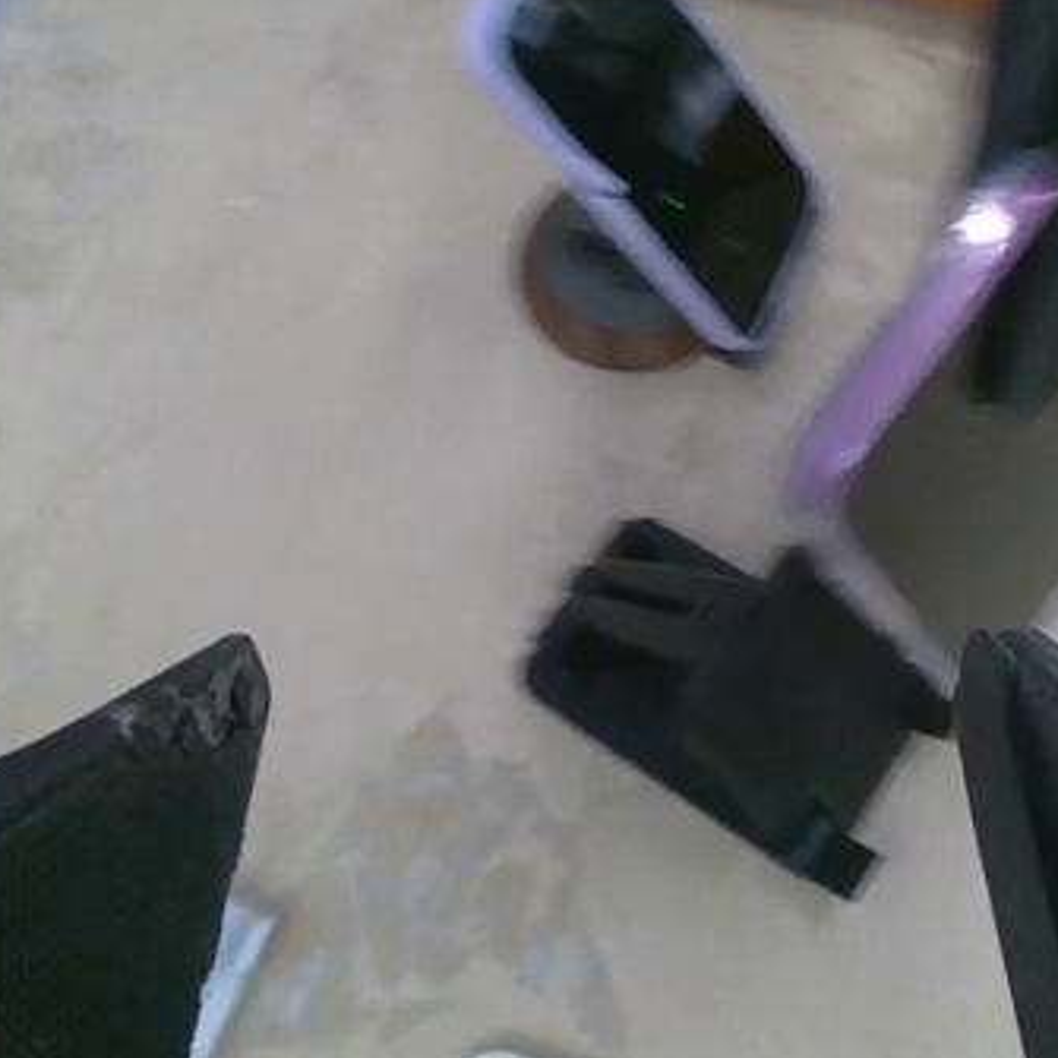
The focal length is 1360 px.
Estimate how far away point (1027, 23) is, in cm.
21.4
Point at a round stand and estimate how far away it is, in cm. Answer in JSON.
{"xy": [601, 314], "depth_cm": 48.4}
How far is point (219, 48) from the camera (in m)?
0.578
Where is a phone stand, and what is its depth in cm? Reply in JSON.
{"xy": [712, 667], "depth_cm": 33.6}
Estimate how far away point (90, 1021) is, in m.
0.105
